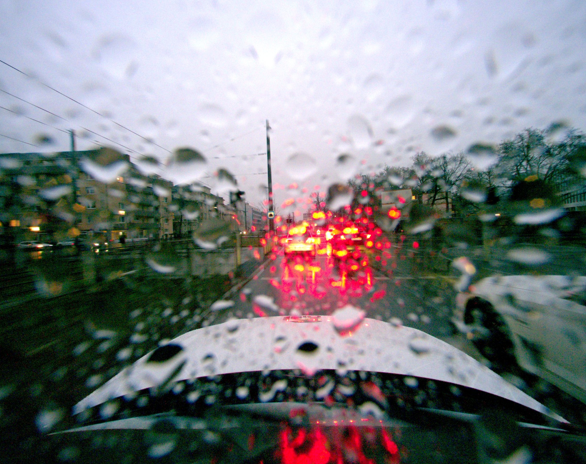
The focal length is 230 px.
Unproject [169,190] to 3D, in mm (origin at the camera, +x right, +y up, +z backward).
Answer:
(-33447, 11139, -64359)

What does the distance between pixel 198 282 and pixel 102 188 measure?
52.8m

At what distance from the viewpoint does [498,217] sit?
27335 millimetres

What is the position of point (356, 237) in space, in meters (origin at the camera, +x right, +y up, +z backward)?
(3.12, -0.25, -11.25)

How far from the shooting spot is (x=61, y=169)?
45.4m

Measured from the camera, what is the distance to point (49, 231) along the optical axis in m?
46.0

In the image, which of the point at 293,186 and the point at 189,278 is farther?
the point at 293,186

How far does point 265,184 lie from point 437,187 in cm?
2420

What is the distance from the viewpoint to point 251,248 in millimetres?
17924

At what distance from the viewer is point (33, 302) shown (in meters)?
5.19

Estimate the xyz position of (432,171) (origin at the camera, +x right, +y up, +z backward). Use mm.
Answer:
(17719, 7537, -28936)

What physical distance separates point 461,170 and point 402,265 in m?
50.7

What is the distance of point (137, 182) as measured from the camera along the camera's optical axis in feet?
177

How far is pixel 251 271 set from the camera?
820cm

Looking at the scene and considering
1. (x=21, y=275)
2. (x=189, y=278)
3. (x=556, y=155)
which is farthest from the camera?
(x=556, y=155)

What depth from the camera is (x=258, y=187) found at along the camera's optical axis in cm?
1780

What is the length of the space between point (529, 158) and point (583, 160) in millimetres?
7758

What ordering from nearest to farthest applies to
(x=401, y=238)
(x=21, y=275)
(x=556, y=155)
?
(x=21, y=275) < (x=401, y=238) < (x=556, y=155)

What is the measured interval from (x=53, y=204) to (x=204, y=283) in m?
61.0

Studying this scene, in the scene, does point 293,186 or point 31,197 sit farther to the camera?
point 31,197

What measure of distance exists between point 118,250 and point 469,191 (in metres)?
69.8

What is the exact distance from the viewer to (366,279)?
11.0 meters

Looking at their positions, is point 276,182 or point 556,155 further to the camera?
point 556,155
